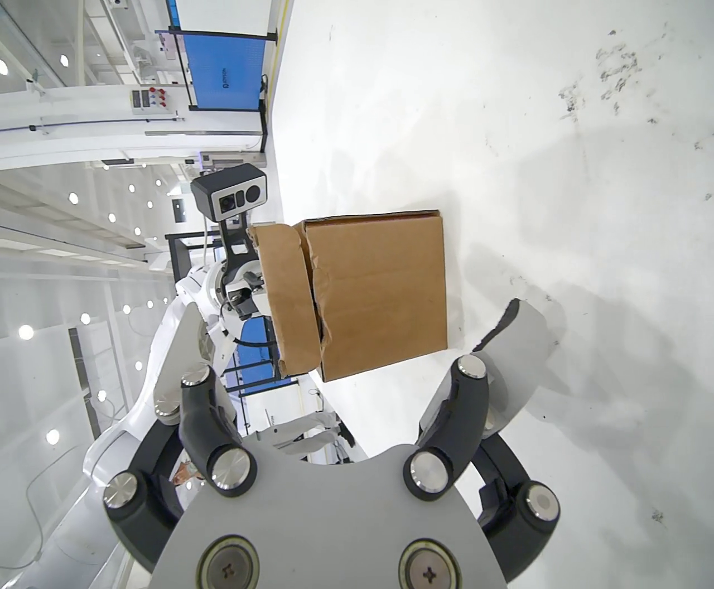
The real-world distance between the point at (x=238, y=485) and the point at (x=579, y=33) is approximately 6.2 inches.
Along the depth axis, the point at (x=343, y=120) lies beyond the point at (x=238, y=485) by 7.7 inches.
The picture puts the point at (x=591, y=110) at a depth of 2.9 inches.
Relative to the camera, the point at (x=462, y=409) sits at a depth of 2.8 inches.
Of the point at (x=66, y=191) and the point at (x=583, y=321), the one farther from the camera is the point at (x=66, y=191).
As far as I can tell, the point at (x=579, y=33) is 2.8 inches from the camera.
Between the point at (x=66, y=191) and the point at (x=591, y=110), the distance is 219.9 inches.
